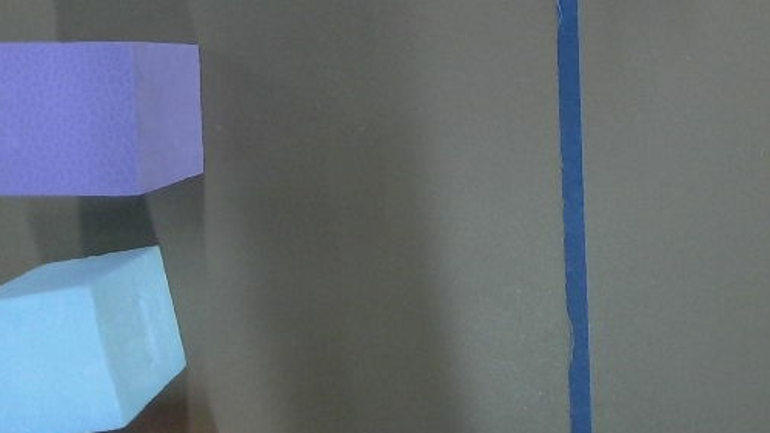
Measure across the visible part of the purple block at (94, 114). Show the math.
Physical size ≈ 6.0 cm
Edges: (94, 42), (94, 194)
Size in pixels = 194 − 42 = 152 px
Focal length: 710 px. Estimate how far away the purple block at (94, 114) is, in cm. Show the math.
Depth = focal length × physical size / size in pixels = 710 × 6.0 / 152 = 28.0 cm
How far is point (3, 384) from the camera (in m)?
0.288
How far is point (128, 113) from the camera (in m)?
0.277
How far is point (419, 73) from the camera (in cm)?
33.0
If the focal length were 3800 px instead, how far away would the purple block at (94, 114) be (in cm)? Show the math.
Depth = focal length × physical size / size in pixels = 3800 × 6.0 / 152 = 150.0 cm
